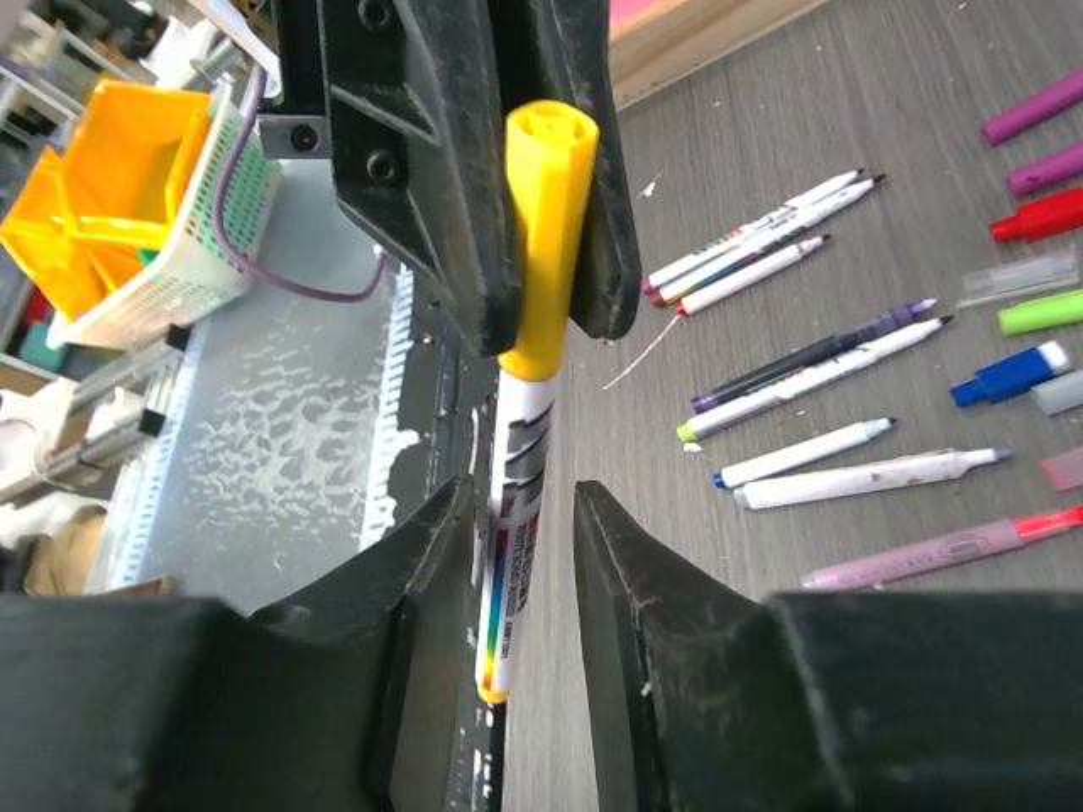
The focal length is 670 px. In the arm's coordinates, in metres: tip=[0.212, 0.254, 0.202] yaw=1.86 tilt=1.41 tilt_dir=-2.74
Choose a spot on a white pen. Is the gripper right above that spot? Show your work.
White pen: at (867, 354)
Spot straight below the gripper: (772, 631)
Gap right in the image ≈ 0.067 m
Gap up in the image ≈ 0.115 m
Image right, in the arm's axes = (cos(yaw), sin(yaw)) = (cos(1.86), sin(1.86)) = (-0.285, 0.958)
Image up, in the arm's axes = (-sin(yaw), cos(yaw)) = (-0.958, -0.285)
Move = gap right × image right + gap up × image up = 0.067 × (-0.285, 0.958) + 0.115 × (-0.958, -0.285) = (-0.129, 0.031) m
Target = tip + move = (0.212, 0.254) + (-0.129, 0.031) = (0.083, 0.285) m
Length of the move = √((-0.129)² + 0.031²) = 0.133 m
Lined up (within 0.02 m)? 0.133 ≥ 0.02, so no
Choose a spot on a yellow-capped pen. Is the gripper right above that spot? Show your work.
Yellow-capped pen: at (550, 136)
Spot straight below the gripper: (772, 631)
Gap right in the image ≈ 0.046 m (measured parallel to the ground, though from here the point appears left of the landing spot)
Gap up in the image ≈ 0.023 m
Image right, in the arm's axes = (cos(yaw), sin(yaw)) = (cos(1.86), sin(1.86)) = (-0.285, 0.958)
Image up, in the arm's axes = (-sin(yaw), cos(yaw)) = (-0.958, -0.285)
Move = gap right × image right + gap up × image up = 0.046 × (-0.285, 0.958) + 0.023 × (-0.958, -0.285) = (-0.035, 0.038) m
Target = tip + move = (0.212, 0.254) + (-0.035, 0.038) = (0.177, 0.292) m
Length of the move = √((-0.035)² + 0.038²) = 0.052 m
Lined up (within 0.02 m)? 0.052 ≥ 0.02, so no
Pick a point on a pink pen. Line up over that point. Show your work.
Pink pen: at (1009, 533)
Spot straight below the gripper: (772, 631)
Gap right in the image ≈ 0.095 m
Gap up in the image ≈ 0.023 m
Image right, in the arm's axes = (cos(yaw), sin(yaw)) = (cos(1.86), sin(1.86)) = (-0.285, 0.958)
Image up, in the arm's axes = (-sin(yaw), cos(yaw)) = (-0.958, -0.285)
Move = gap right × image right + gap up × image up = 0.095 × (-0.285, 0.958) + 0.023 × (-0.958, -0.285) = (-0.049, 0.084) m
Target = tip + move = (0.212, 0.254) + (-0.049, 0.084) = (0.163, 0.338) m
Length of the move = √((-0.049)² + 0.084²) = 0.097 m
Lined up before moving (within 0.02 m)? 0.097 ≥ 0.02, so no
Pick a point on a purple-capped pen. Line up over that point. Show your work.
Purple-capped pen: at (892, 320)
Spot straight below the gripper: (772, 631)
Gap right in the image ≈ 0.081 m
Gap up in the image ≈ 0.128 m
Image right, in the arm's axes = (cos(yaw), sin(yaw)) = (cos(1.86), sin(1.86)) = (-0.285, 0.958)
Image up, in the arm's axes = (-sin(yaw), cos(yaw)) = (-0.958, -0.285)
Move = gap right × image right + gap up × image up = 0.081 × (-0.285, 0.958) + 0.128 × (-0.958, -0.285) = (-0.146, 0.041) m
Target = tip + move = (0.212, 0.254) + (-0.146, 0.041) = (0.066, 0.295) m
Length of the move = √((-0.146)² + 0.041²) = 0.152 m
Lined up before moving (within 0.02 m)? 0.152 ≥ 0.02, so no
